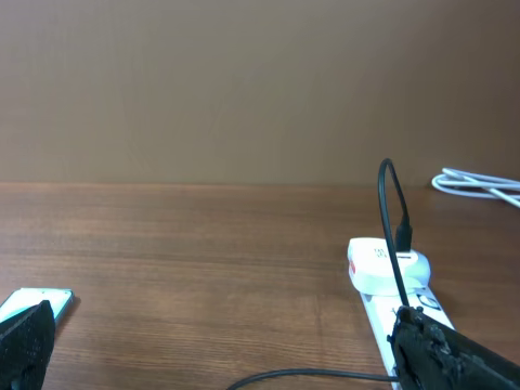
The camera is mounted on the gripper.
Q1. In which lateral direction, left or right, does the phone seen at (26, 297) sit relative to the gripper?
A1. Left.

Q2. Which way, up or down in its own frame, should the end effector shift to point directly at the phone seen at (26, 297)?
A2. Down.

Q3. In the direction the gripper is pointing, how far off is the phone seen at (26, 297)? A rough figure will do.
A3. About 9 inches.

